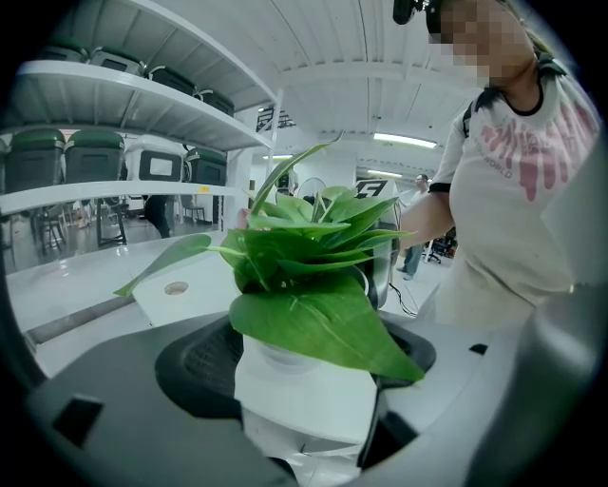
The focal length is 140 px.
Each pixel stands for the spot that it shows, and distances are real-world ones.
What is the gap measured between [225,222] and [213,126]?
0.946m

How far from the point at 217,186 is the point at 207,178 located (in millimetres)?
144

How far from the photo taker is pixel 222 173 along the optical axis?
0.855 m

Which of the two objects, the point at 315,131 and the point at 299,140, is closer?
the point at 315,131

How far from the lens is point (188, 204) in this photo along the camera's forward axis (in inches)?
107.40

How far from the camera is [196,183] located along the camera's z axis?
2.282 ft

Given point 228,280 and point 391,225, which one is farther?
point 228,280

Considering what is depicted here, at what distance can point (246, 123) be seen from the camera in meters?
1.214

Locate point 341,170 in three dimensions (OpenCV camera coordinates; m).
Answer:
(1.305, -2.398, 4.512)

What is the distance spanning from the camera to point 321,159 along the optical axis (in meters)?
4.542

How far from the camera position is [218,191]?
72.5 cm

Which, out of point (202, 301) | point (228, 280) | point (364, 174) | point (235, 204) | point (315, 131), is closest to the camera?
point (202, 301)

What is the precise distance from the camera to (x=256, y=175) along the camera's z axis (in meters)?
5.029

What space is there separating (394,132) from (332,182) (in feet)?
8.044

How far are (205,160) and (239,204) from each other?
2.483ft

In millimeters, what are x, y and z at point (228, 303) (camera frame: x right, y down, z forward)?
(-155, 130, 267)

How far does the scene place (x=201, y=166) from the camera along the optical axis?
69.3 centimetres

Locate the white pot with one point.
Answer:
(275, 353)
